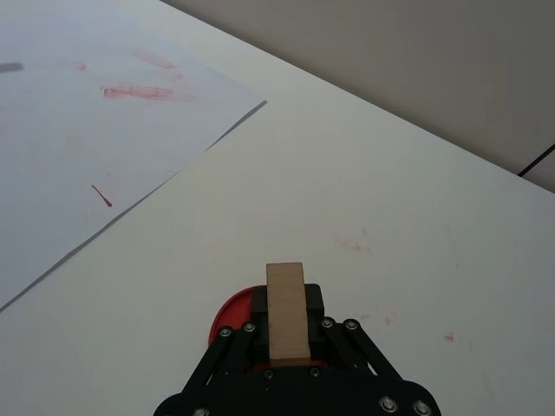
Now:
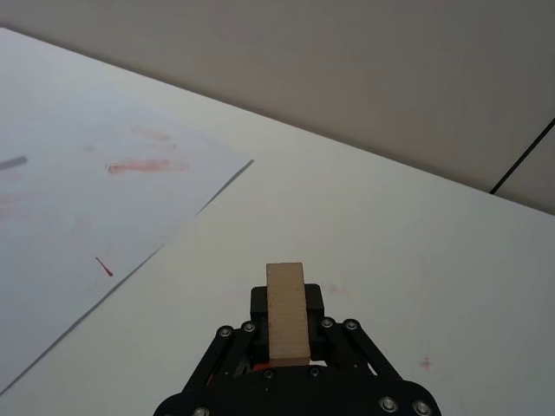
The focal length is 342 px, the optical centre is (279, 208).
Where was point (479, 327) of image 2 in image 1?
[502, 309]
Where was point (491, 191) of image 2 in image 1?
[519, 173]
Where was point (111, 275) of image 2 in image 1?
[110, 205]
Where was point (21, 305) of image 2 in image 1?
[3, 228]
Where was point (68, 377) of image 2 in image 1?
[54, 313]
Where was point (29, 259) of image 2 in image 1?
[16, 178]
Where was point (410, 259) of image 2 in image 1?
[436, 231]
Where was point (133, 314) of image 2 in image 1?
[134, 252]
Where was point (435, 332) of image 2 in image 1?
[459, 309]
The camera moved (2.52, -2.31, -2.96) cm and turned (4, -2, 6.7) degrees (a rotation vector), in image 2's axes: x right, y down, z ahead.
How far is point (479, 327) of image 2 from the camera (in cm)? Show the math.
Same point in image 1: (502, 309)
Lens distortion: small
With the camera's turn undone = (502, 309) rotated by (-4, 2, -6.7) degrees = (537, 309)
Parallax in x = 537 - 479 = 58 px
Pixels from centre = 537 - 279 = 258 px
Depth = (focal length * move right - pixels from centre * move ahead) / parallax = (342 * 2.52 - 258 * (-2.96)) / 58 = (861.84 - (-763.68)) / 58 = 1625.52 / 58 = 28.0 cm
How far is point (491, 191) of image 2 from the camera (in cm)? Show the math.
Same point in image 1: (519, 173)
Lens distortion: small
With the camera's turn undone = (519, 173) rotated by (-4, 2, -6.7) degrees = (531, 167)
Parallax in x = 531 - 491 = 40 px
Pixels from centre = 531 - 279 = 252 px
Depth = (focal length * move right - pixels from centre * move ahead) / parallax = (342 * 2.52 - 252 * (-2.96)) / 40 = (861.84 - (-745.92)) / 40 = 1607.76 / 40 = 40.2 cm
